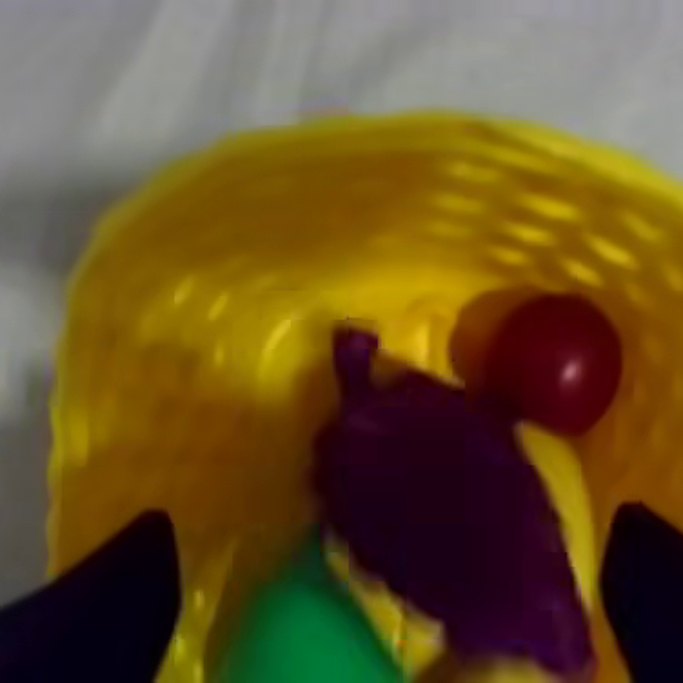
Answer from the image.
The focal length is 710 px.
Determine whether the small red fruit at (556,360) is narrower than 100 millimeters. yes
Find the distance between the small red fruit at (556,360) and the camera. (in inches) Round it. 9 inches
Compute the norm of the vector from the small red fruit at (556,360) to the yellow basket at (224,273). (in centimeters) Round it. 11 centimeters
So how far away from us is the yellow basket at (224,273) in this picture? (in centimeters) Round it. 22 centimeters
